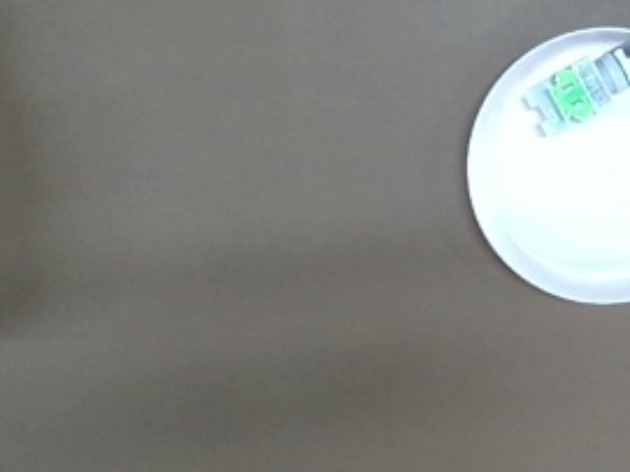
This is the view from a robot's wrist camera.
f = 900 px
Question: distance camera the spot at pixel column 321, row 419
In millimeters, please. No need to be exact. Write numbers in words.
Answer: Six hundred sixty millimetres.

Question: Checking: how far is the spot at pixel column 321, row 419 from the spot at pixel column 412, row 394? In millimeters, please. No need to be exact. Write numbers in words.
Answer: Sixty-eight millimetres.

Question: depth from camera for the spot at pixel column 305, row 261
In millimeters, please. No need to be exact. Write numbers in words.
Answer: Six hundred forty-four millimetres.

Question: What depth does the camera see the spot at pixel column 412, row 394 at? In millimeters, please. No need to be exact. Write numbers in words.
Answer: Six hundred forty-five millimetres.

